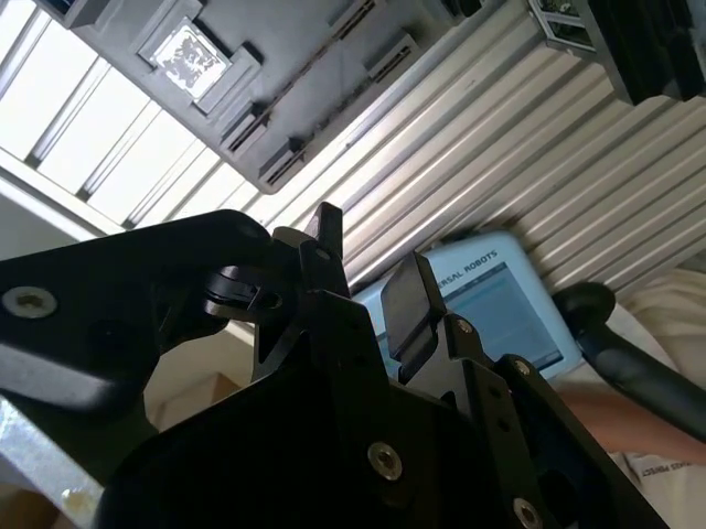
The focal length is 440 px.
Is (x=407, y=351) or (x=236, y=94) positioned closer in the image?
(x=407, y=351)

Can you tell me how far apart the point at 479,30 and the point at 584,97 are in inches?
4.08

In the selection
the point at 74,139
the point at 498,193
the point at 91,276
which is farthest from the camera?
the point at 498,193

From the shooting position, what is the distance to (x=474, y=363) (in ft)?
0.317

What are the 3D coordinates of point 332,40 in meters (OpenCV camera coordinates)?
(-0.013, -0.149, 0.289)

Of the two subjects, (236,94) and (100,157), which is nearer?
(236,94)

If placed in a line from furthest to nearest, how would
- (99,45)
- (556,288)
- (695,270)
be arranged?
(695,270) > (556,288) > (99,45)

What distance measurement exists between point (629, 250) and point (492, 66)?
0.245 m

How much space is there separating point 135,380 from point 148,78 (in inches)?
11.17

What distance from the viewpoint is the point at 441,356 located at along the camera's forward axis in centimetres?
10.7

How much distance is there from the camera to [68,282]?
0.075 meters

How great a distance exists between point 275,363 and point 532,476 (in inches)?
2.12

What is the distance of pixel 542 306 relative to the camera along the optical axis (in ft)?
1.370

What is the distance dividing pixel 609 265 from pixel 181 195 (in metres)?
0.411

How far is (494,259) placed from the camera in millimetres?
377

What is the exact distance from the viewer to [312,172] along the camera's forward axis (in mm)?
351

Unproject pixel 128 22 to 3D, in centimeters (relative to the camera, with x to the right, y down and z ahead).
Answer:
(-14.1, -15.3, 27.3)

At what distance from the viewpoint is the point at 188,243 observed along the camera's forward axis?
9.6 cm

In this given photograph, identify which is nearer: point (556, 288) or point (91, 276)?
point (91, 276)

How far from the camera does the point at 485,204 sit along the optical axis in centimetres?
38.2

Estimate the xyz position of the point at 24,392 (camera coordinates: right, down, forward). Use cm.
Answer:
(-4.9, 1.9, 6.5)

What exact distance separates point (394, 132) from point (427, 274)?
226mm

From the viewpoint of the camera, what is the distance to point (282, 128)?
12.52 inches
